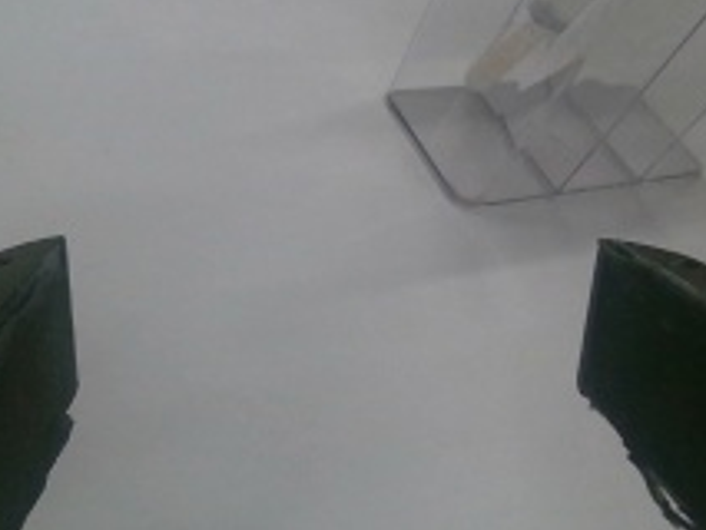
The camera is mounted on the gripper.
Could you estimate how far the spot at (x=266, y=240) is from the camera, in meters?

0.209 meters

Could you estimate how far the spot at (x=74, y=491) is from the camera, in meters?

0.145 meters

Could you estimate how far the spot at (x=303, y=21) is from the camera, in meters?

0.286 meters

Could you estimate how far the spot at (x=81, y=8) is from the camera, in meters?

0.246 meters

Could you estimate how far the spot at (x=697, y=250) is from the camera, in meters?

0.276 meters

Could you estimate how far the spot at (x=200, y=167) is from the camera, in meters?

0.218 meters

